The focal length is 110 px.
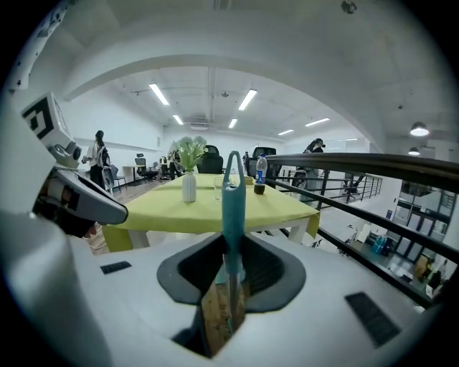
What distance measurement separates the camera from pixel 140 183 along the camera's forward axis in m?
3.595

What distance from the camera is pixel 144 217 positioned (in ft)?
0.925

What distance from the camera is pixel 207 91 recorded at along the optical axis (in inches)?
120.43

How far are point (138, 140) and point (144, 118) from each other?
1030 millimetres

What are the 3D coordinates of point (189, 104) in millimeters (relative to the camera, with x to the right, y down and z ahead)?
(-1849, -3237, 3882)

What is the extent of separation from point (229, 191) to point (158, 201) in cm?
44.8

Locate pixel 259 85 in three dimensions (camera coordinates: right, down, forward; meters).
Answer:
(0.813, -2.941, 2.684)

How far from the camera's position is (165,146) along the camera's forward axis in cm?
551.5

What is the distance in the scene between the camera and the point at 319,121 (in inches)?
131.00

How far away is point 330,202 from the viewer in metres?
0.424

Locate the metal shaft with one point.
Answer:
[233,289]

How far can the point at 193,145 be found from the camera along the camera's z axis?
44.6 centimetres

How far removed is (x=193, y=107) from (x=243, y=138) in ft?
10.300

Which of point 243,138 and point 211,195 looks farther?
point 243,138

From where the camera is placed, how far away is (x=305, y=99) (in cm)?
278.8

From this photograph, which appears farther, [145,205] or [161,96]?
[161,96]

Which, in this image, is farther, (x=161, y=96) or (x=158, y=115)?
(x=158, y=115)

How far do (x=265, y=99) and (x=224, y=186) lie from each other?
458.3 centimetres
